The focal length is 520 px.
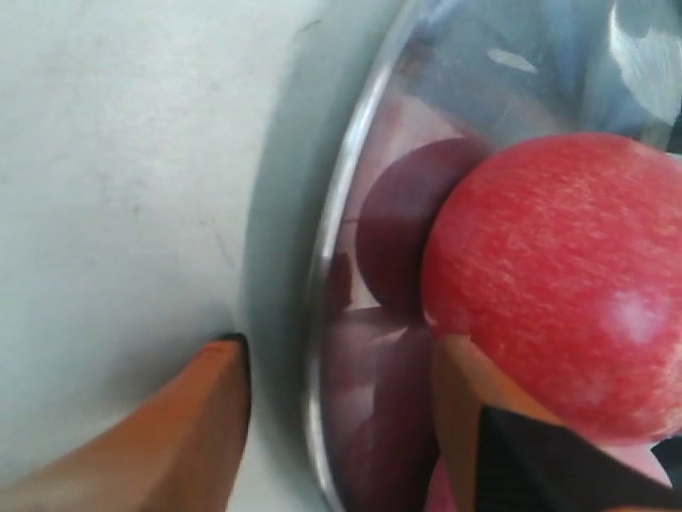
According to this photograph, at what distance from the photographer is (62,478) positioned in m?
0.064

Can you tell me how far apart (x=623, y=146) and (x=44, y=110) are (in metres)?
0.127

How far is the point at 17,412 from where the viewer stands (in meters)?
0.097

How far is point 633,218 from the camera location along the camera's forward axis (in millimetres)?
116

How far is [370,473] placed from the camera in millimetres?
152

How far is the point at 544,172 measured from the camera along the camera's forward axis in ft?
0.421

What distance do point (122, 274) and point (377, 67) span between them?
71mm

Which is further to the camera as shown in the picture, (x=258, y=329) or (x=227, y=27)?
(x=258, y=329)

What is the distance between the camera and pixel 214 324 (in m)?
0.117

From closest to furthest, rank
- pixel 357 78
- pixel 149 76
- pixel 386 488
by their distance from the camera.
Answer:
pixel 149 76 → pixel 357 78 → pixel 386 488

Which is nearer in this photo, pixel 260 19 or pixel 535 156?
pixel 260 19

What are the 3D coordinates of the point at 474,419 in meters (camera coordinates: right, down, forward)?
(0.023, 0.032, 0.091)

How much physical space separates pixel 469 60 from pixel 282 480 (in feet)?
0.407

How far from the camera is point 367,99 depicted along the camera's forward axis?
12.1 cm

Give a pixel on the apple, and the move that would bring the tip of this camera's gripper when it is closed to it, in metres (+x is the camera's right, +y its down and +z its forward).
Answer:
(554, 277), offset (0.046, -0.022, -0.003)

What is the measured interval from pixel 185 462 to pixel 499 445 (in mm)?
46

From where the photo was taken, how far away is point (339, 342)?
0.438 feet

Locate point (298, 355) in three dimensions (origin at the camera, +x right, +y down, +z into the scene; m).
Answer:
(-0.010, 0.032, 0.136)
